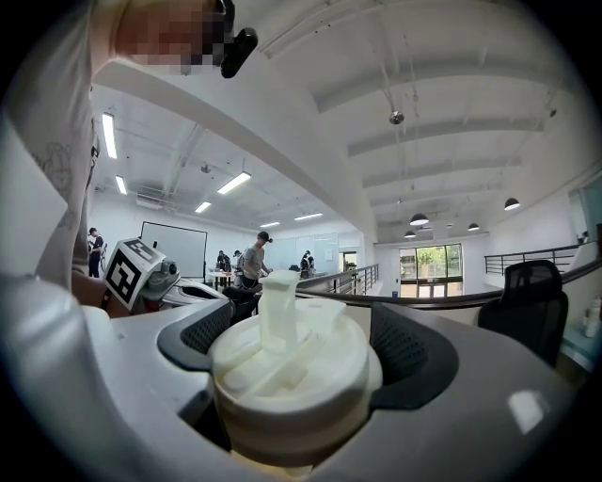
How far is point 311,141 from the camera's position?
177.0 centimetres

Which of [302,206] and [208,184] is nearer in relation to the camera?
[208,184]

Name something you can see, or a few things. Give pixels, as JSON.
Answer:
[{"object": "lid", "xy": [293, 362]}]

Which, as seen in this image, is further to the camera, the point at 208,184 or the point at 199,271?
the point at 208,184

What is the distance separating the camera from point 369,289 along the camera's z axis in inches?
192.60

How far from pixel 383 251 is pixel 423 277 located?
236.3cm

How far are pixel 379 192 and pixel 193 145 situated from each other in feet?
18.06

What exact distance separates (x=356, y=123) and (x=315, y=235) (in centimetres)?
449.1

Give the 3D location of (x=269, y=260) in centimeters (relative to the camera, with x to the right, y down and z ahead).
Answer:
(-149.6, 118.8, 674.8)

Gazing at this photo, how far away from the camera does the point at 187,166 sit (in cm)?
286.8

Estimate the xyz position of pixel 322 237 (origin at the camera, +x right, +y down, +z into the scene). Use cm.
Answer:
(94.0, 7.9, 603.4)

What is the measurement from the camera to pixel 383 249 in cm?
650.4

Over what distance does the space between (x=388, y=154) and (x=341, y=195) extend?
1.91 m

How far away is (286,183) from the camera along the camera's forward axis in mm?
4456

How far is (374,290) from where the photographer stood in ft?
16.33

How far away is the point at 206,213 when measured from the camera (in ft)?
17.96

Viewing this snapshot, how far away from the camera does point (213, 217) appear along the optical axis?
569.7 centimetres

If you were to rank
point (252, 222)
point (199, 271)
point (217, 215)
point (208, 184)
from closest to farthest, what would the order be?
point (199, 271)
point (208, 184)
point (217, 215)
point (252, 222)
